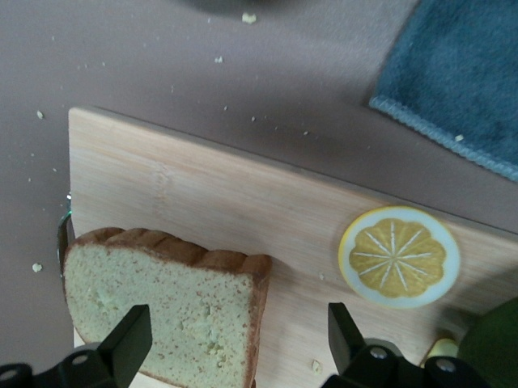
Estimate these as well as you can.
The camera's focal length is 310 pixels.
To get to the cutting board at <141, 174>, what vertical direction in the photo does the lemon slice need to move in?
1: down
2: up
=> 2
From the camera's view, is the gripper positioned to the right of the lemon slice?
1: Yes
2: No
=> 2
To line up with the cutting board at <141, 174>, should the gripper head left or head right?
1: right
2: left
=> 2
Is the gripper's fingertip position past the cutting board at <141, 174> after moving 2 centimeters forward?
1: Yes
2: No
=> 2
